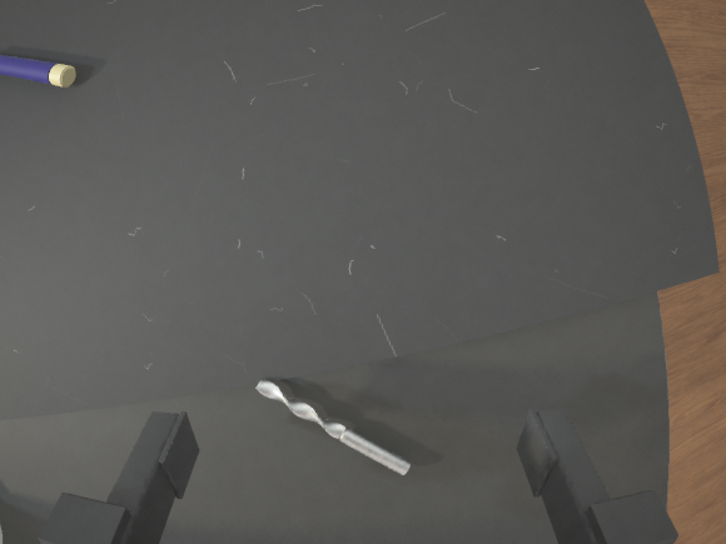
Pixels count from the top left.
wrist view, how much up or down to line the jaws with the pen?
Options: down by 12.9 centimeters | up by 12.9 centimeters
up by 12.9 centimeters
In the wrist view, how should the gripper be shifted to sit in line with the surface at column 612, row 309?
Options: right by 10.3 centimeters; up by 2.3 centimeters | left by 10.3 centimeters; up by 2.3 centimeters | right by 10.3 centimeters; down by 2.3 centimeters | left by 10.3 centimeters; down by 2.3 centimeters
right by 10.3 centimeters; up by 2.3 centimeters
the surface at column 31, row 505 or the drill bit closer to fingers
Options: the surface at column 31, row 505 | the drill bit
the drill bit
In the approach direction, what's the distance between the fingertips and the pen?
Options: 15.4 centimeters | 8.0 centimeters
8.0 centimeters
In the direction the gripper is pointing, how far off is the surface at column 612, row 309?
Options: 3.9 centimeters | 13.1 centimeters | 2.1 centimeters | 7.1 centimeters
3.9 centimeters
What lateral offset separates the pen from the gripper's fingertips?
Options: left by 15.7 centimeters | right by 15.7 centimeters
left by 15.7 centimeters
